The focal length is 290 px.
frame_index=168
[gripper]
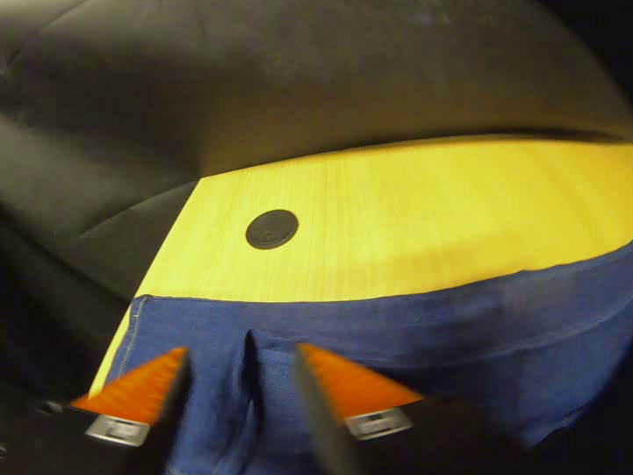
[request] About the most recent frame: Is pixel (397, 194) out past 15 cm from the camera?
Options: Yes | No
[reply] Yes
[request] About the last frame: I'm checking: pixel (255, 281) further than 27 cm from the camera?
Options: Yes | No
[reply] No
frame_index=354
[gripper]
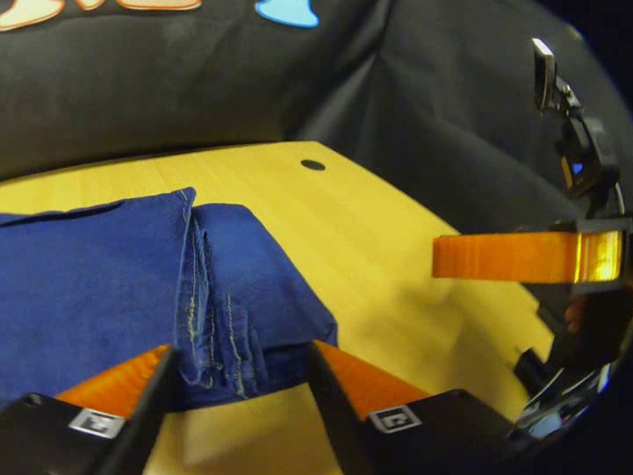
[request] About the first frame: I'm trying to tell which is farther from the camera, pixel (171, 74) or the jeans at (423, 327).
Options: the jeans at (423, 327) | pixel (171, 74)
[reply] pixel (171, 74)
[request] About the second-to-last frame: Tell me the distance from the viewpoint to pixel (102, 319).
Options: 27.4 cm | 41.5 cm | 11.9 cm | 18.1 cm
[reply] 41.5 cm
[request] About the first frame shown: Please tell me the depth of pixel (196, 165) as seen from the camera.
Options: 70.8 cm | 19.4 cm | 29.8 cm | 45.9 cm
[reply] 29.8 cm
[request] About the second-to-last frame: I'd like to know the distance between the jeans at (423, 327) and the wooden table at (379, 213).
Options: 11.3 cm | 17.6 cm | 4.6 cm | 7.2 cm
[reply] 11.3 cm
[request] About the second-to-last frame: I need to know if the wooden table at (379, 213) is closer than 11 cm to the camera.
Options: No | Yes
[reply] No
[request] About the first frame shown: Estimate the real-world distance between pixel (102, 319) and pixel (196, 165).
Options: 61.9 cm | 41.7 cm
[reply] 41.7 cm
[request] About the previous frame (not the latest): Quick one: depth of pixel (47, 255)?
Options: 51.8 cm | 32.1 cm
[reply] 32.1 cm
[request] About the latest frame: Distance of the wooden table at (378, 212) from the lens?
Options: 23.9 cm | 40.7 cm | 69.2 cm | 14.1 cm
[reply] 40.7 cm
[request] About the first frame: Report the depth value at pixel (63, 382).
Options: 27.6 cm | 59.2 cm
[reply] 27.6 cm
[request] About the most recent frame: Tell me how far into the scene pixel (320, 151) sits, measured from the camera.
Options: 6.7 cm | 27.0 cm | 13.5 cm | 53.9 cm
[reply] 53.9 cm
